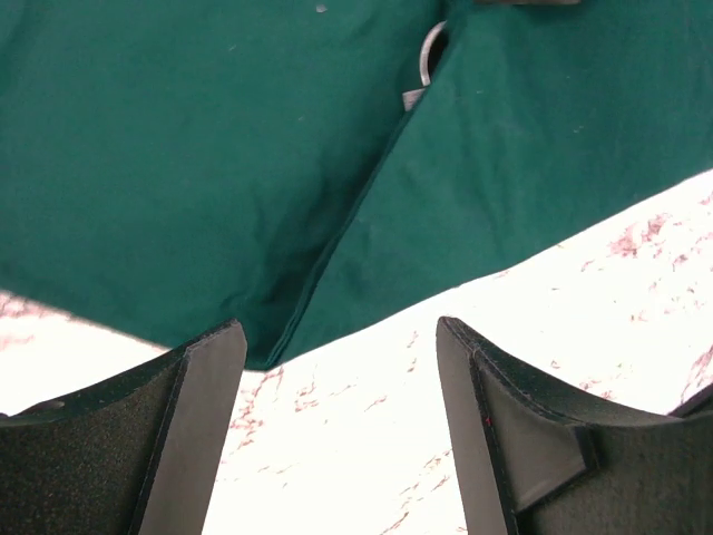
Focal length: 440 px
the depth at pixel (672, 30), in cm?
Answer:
About 33.5 centimeters
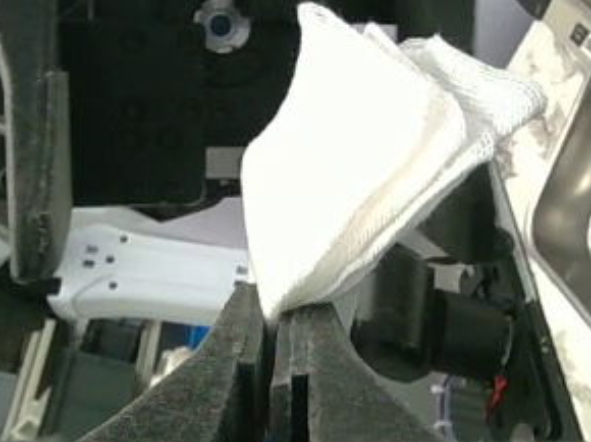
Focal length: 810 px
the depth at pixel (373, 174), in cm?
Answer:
About 12.5 centimeters
